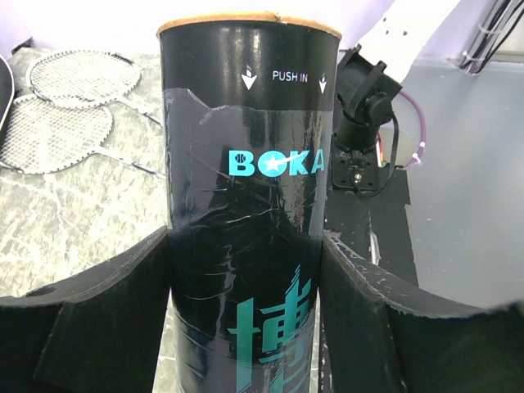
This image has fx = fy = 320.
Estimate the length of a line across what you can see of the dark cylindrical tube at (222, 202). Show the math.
Real size ≈ 5.7 cm
Edge pixels: (169, 202), (323, 202)
Size in pixels = 323 - 169 = 154 px
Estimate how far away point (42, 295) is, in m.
0.073
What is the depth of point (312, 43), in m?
0.095
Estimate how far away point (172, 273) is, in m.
0.126
